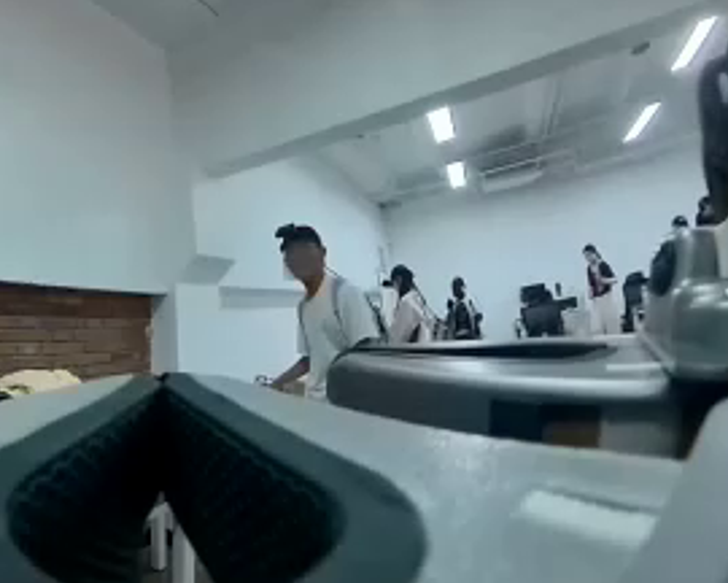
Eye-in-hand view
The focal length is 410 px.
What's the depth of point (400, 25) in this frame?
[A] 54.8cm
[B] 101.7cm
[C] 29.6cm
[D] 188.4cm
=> D
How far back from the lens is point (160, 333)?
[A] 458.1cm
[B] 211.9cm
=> B
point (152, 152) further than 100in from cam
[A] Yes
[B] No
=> B
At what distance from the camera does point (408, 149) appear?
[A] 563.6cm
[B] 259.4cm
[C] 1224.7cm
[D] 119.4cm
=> A
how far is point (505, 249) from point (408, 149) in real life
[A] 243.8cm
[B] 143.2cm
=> A
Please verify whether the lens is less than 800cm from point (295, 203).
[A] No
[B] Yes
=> B
